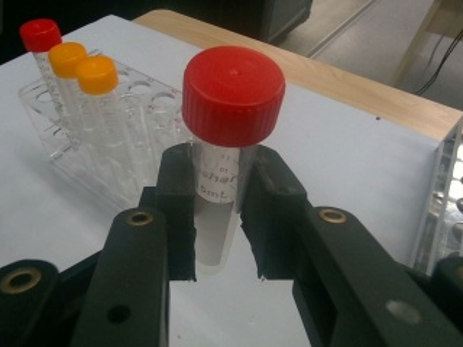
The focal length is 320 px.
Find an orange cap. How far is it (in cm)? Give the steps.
Position in the image: (96, 68)
Edges: (92, 56), (101, 93)
Span in the image = sqrt((101 - 92)^2 + (93 - 56)^2) = 38 px
Actual span: about 2.1 cm
Distance = focal length * actual span / span in the image = 320 * 2.1 / 38 = 17.7 cm
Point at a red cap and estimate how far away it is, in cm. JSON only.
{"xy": [235, 78], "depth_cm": 5.7}
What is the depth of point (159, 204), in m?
0.073
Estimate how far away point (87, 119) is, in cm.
21.2
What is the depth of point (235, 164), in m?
0.068
